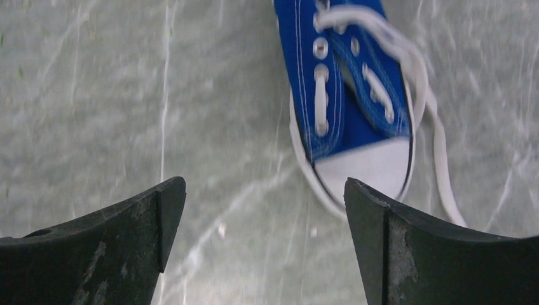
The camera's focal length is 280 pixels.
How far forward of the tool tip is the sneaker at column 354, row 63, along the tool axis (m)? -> 0.076
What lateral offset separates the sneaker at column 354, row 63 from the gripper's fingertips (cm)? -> right: 5.7
